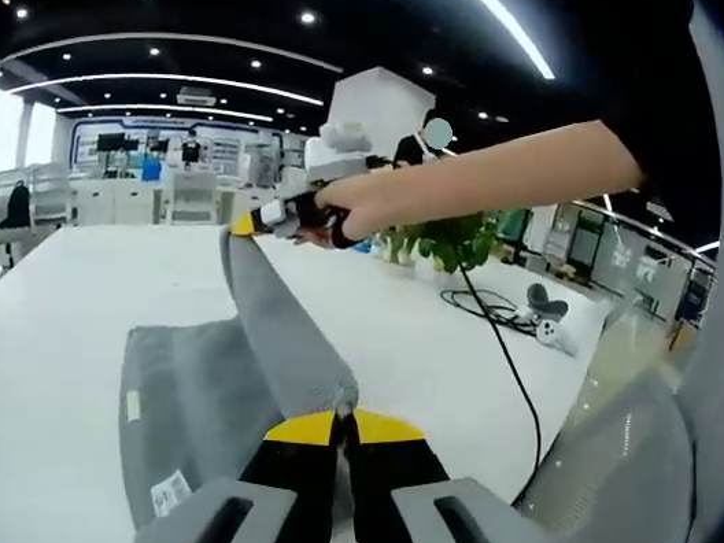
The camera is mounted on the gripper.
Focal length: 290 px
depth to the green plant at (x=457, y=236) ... 32 inches.
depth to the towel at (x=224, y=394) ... 11 inches.
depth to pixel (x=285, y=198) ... 12 inches.
